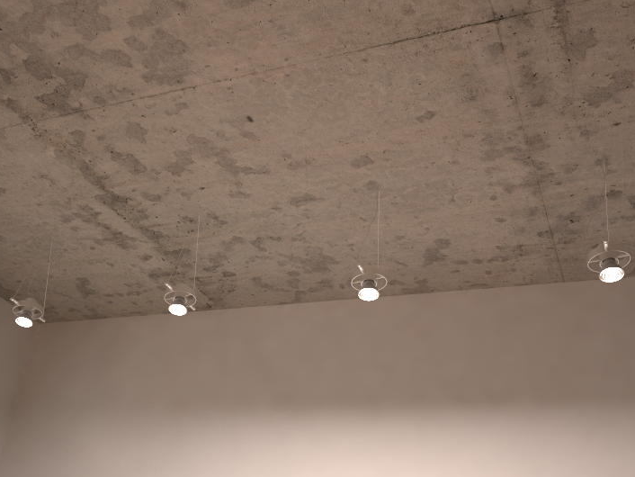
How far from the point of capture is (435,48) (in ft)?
8.18

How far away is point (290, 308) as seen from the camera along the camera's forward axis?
4076 millimetres

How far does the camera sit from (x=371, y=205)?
10.7 feet

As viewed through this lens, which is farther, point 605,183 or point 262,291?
point 262,291

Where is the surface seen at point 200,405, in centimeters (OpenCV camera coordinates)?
(-60, 85, 396)

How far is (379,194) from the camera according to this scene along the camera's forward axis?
3144 millimetres

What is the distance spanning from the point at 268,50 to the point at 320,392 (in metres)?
1.77

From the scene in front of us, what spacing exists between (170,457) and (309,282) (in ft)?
3.68

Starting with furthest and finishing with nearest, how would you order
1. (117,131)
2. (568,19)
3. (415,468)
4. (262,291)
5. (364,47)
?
(262,291) → (415,468) → (117,131) → (364,47) → (568,19)

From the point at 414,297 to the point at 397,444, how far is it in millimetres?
733

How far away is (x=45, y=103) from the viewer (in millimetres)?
2931

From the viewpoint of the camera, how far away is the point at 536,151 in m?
2.85

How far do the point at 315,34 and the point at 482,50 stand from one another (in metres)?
0.51

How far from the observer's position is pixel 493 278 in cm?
362

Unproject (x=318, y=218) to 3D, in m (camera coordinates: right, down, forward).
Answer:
(0.00, -0.08, 3.37)

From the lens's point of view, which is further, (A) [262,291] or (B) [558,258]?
(A) [262,291]

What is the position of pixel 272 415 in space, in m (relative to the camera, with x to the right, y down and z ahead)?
(-0.22, 0.85, 3.77)

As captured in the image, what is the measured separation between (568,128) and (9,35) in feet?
6.16

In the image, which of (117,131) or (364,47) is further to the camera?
(117,131)

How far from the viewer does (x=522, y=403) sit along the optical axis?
11.0 ft

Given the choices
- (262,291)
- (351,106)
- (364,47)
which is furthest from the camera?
(262,291)

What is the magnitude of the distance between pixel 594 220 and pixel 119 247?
2.13m

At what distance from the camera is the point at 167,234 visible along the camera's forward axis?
363 cm
